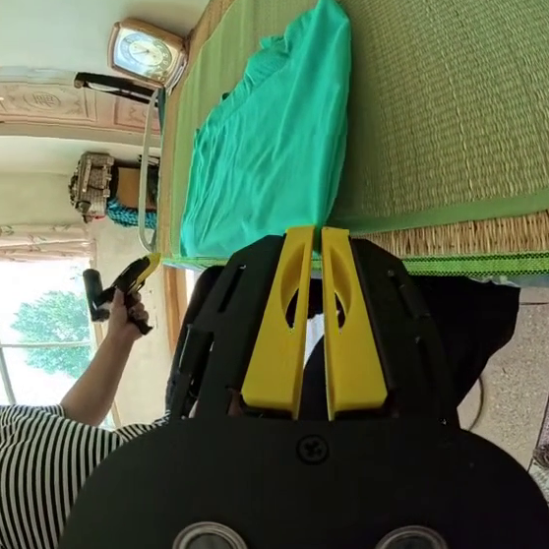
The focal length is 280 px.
depth of point (71, 192) = 2.30 m
d(point (396, 91), point (411, 186)) = 0.10 m
point (356, 80) depth (from camera) = 0.24 m
point (525, 263) distance from viewpoint = 0.13 m
farther item, point (411, 186) vs point (147, 72) = Point (147, 72)
camera range gap point (396, 91) over point (477, 241) = 0.04 m
